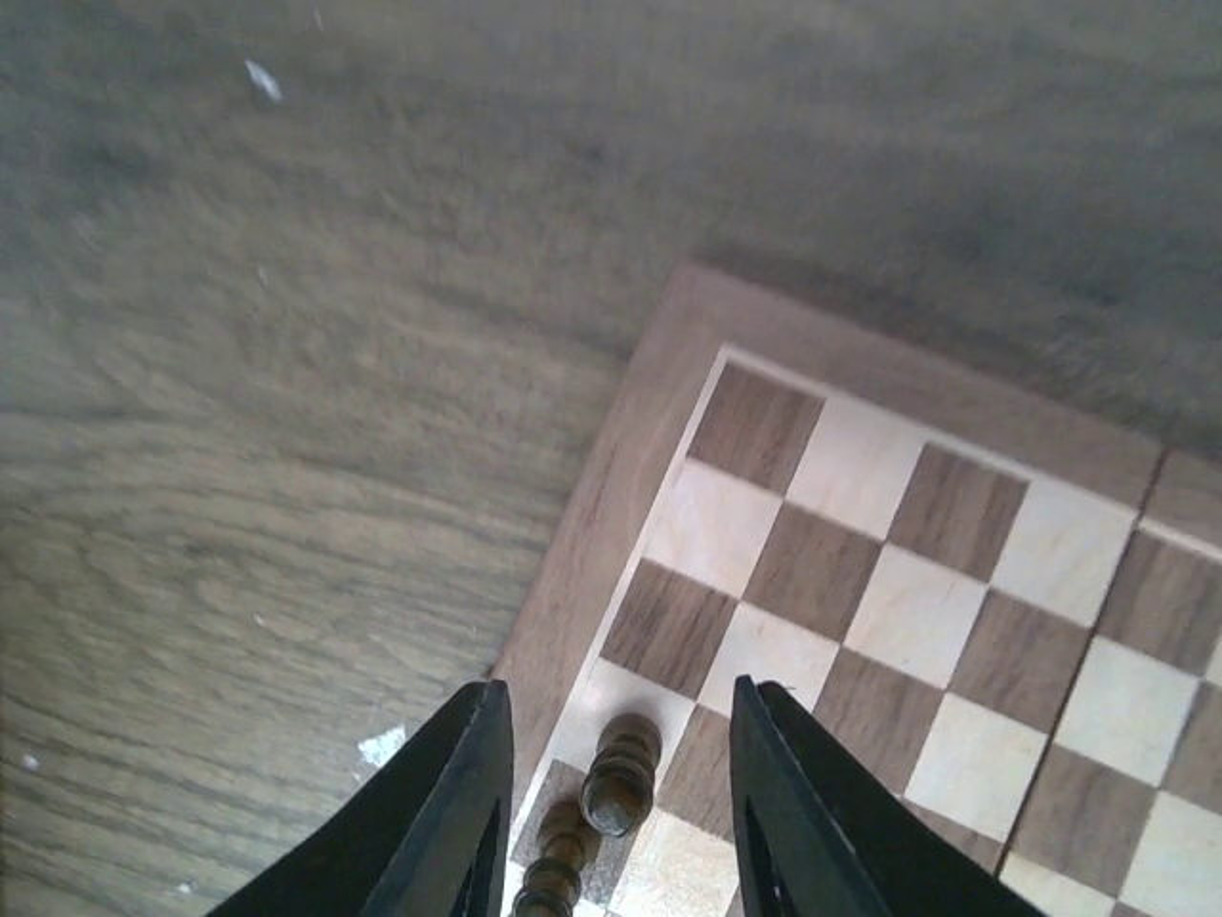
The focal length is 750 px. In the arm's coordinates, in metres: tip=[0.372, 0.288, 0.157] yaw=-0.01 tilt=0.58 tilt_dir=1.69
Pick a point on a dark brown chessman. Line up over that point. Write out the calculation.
Dark brown chessman: pixel (617, 791)
Where the gripper would land: (653, 637)
Error right in the picture ≈ -0.006 m
Error up in the picture ≈ -0.027 m
Picture right, in the arm's axes = (cos(yaw), sin(yaw)) = (cos(-0.01), sin(-0.01)) = (1.000, -0.010)
Picture up, in the arm's axes = (-sin(yaw), cos(yaw)) = (0.010, 1.000)
Move = error right · picture right + error up · picture up = -0.006 · (1.000, -0.010) + (-0.027) · (0.010, 1.000) = (-0.006, -0.027) m
Goal = tip + move = (0.372, 0.288) + (-0.006, -0.027) = (0.366, 0.261) m
Length of the move = √((-0.006)² + (-0.027)²) = 0.028 m
Lined up before moving (within 0.02 m)? 0.028 ≥ 0.02, so no
